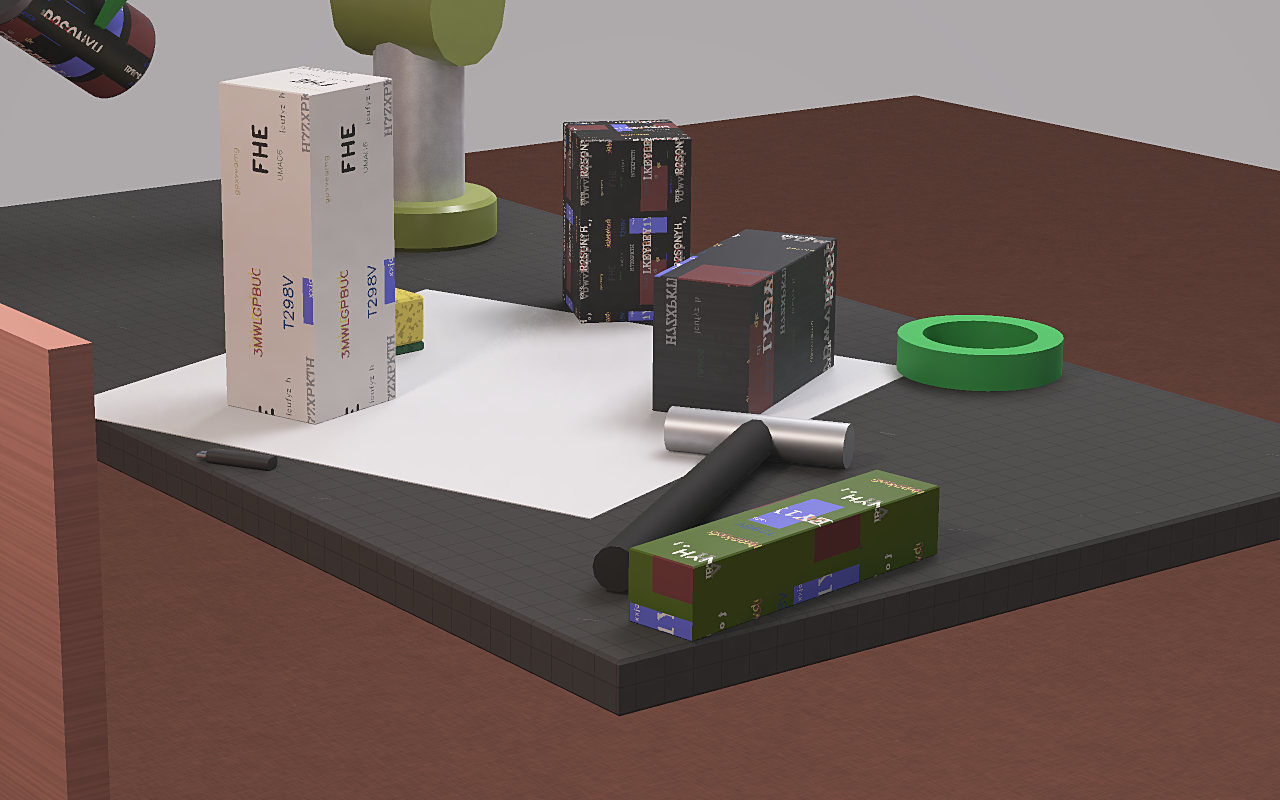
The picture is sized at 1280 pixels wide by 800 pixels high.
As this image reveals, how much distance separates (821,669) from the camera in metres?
3.988

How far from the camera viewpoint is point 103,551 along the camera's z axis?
443.1 cm

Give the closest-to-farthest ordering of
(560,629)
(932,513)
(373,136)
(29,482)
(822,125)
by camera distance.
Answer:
(29,482)
(560,629)
(932,513)
(373,136)
(822,125)

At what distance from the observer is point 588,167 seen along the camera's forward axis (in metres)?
2.112

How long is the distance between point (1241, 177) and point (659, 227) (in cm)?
528.4

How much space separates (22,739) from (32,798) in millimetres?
26

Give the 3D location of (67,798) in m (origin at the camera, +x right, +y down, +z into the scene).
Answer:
(-0.243, 0.169, 1.302)

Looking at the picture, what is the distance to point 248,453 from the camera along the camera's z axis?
179.9 centimetres

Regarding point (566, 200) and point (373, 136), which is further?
point (566, 200)

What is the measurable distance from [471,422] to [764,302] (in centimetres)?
19.6

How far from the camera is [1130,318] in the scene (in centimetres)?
585.6

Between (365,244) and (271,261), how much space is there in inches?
2.36

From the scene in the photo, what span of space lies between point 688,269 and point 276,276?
0.256 meters

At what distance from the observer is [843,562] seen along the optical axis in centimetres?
159.3

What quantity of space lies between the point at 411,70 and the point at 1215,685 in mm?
1946

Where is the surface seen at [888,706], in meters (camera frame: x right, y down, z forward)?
(0.313, 0.386, 3.861)

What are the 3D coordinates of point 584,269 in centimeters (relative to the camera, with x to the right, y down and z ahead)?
(-3.9, -9.1, 213.1)

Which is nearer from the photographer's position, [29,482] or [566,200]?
[29,482]

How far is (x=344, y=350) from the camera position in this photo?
1896mm

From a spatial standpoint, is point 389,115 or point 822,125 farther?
point 822,125

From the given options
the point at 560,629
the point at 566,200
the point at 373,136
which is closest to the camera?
the point at 560,629

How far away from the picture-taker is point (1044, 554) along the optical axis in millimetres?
1658

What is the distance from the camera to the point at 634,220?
6.983 ft
